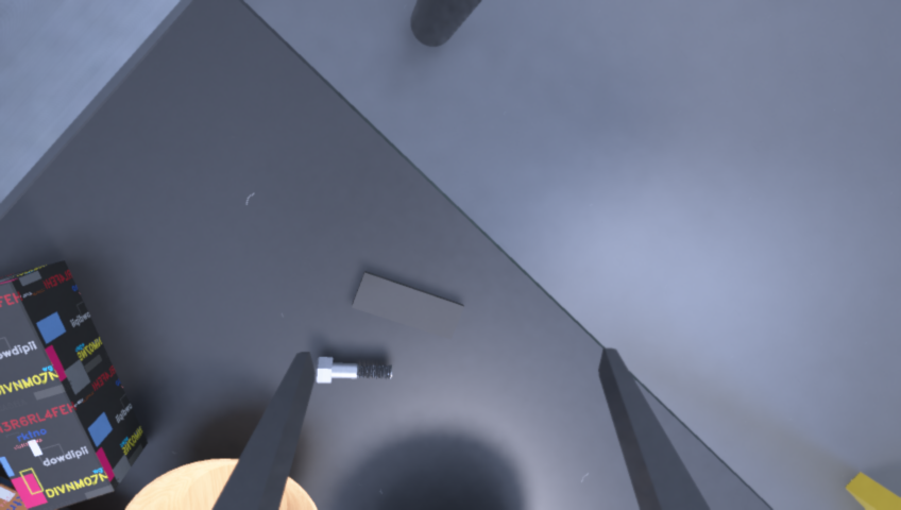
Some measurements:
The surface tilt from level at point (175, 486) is 53 degrees.
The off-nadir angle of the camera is 16 degrees.
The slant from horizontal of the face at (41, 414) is 0 degrees.
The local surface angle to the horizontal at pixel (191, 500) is 0 degrees.
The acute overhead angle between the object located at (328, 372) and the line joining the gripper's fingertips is 7 degrees.
